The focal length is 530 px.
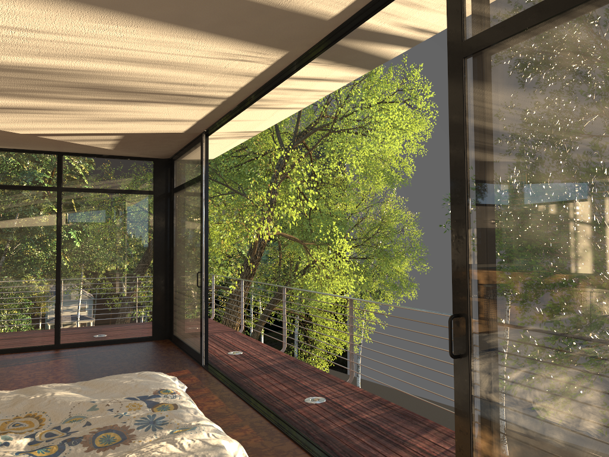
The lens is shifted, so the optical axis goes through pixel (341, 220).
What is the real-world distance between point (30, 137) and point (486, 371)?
15.0ft

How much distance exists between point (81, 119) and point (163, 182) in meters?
3.04

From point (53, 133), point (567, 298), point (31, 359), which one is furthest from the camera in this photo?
point (31, 359)

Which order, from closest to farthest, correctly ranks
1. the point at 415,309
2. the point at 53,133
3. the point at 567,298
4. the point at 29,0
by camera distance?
1. the point at 567,298
2. the point at 29,0
3. the point at 415,309
4. the point at 53,133

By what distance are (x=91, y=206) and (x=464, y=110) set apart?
6.09 meters

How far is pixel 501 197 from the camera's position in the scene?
6.07 feet

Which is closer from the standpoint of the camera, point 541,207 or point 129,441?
point 541,207

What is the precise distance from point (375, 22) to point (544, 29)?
1435 mm

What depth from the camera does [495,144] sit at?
1.88 metres

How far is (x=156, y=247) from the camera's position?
7.19 meters

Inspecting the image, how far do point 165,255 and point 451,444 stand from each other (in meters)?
5.11

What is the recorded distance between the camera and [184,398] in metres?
2.40

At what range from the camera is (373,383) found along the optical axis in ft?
149

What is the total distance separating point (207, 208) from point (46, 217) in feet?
7.85

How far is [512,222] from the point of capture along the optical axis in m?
1.80

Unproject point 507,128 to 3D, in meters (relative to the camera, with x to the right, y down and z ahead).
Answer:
(0.58, -0.32, 1.83)

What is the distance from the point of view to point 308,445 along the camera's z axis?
3291 millimetres

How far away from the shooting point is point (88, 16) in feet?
7.63

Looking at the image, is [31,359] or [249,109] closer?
[249,109]

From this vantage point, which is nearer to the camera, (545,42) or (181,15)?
(545,42)

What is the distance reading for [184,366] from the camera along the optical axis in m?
5.55

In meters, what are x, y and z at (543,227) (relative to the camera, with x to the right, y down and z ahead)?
(0.65, 0.02, 1.69)

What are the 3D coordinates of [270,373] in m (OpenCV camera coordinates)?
(-0.70, 1.51, 5.19)
